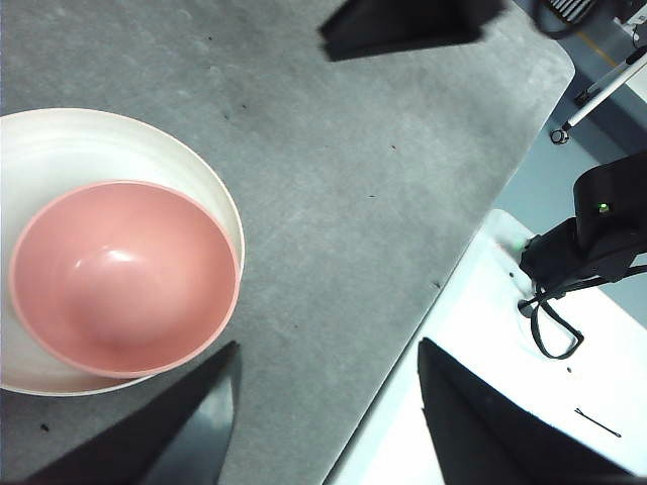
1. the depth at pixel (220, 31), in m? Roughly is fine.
Around 0.46 m.
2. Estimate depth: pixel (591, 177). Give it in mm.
Around 404 mm.
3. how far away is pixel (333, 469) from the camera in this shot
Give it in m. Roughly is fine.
Around 0.32 m.
